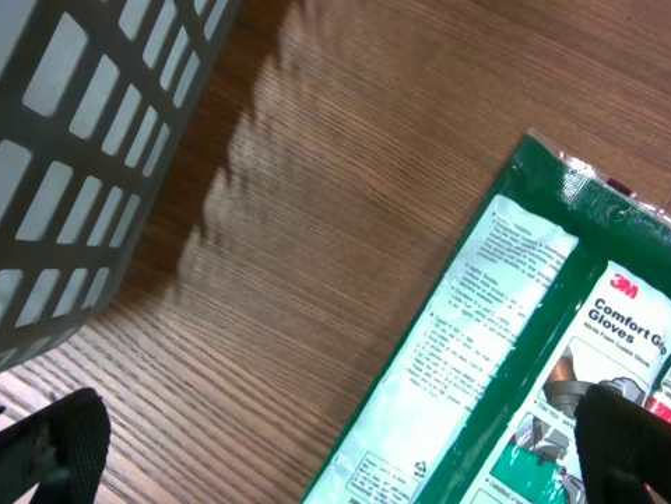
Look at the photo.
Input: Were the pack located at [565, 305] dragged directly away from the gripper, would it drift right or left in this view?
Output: right
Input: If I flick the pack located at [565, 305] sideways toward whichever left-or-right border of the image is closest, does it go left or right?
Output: right
